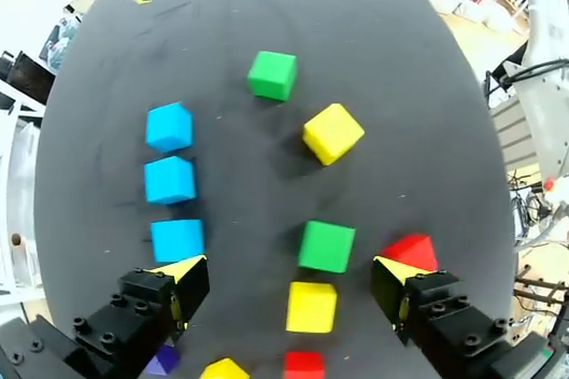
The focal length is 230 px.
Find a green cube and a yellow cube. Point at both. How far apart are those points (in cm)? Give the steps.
Green cube: at (326, 244), depth ≈ 14.1 cm
Yellow cube: at (311, 306), depth ≈ 13.4 cm
Gap across the image ≈ 4.4 cm
Depth gap = 14.1 - 13.4 = 0.7 cm
Distance = √(gap across the image² + depth gap²) = √(4.4² + 0.7²) = 4.5 cm
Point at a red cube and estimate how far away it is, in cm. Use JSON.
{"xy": [411, 249], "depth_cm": 13.7}
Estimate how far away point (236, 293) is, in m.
0.165
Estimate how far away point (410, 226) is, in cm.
16.9
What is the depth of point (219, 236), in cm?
17.3
